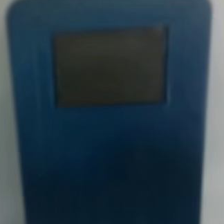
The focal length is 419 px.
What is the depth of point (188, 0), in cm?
11.4
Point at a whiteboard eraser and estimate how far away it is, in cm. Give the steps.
Pixel: (110, 155)
Endpoints: (19, 147), (204, 147)
Apparent size = 204 - 19 = 185 px
Physical size ~ 5.4 cm
Distance = focal length * physical size / apparent size = 419 * 5.4 / 185 = 12.2 cm
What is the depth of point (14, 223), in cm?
15.1
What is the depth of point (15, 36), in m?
0.117
